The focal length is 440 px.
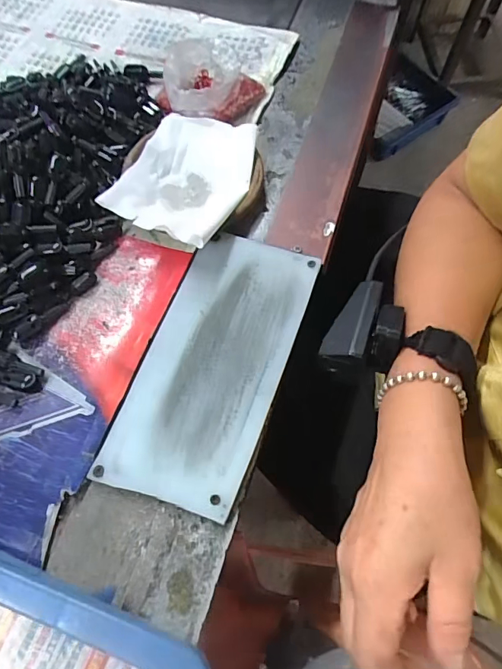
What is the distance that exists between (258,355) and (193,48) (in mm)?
300

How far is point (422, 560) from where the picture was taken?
0.209 metres

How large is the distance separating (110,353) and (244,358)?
0.315ft

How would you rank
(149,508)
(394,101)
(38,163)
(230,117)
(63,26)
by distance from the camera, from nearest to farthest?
(149,508)
(38,163)
(230,117)
(63,26)
(394,101)

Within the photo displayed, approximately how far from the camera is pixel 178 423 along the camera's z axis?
11.17 inches

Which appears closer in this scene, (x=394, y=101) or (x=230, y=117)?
(x=230, y=117)

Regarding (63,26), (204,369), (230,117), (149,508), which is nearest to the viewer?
(149,508)

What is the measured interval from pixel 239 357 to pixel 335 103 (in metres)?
0.270

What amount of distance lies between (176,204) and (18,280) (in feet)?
0.435

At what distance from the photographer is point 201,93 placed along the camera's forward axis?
364 millimetres

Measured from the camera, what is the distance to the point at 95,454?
11.17 inches

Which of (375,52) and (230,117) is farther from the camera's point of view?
(375,52)

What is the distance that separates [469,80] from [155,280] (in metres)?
1.325

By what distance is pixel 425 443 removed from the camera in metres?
0.233

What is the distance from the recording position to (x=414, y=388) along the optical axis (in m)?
0.252

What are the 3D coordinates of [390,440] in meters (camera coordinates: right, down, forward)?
(0.079, 0.060, 0.245)

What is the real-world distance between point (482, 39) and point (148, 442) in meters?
1.741

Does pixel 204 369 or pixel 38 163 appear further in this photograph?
pixel 38 163

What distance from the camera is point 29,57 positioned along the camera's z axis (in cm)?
46.2

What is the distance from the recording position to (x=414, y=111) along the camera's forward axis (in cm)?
121.6

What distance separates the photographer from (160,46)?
46.1cm

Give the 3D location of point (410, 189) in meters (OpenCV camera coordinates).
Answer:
(0.491, -0.447, 1.346)

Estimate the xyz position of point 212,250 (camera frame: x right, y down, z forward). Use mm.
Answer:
(-30, -65, 339)
